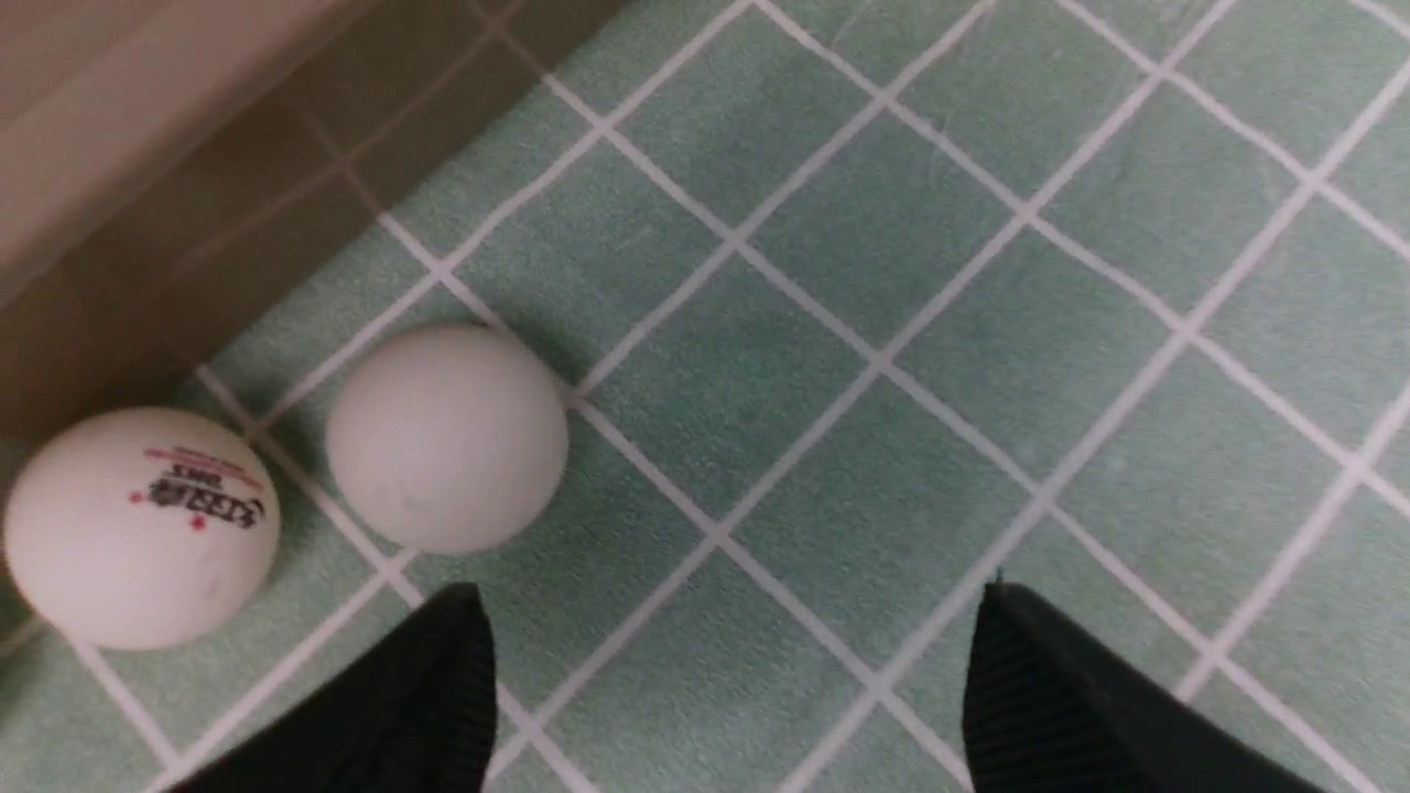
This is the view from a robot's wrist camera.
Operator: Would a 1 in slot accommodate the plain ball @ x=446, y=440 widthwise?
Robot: no
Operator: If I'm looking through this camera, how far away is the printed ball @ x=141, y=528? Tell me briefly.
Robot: Roughly 5.9 in from the viewpoint.
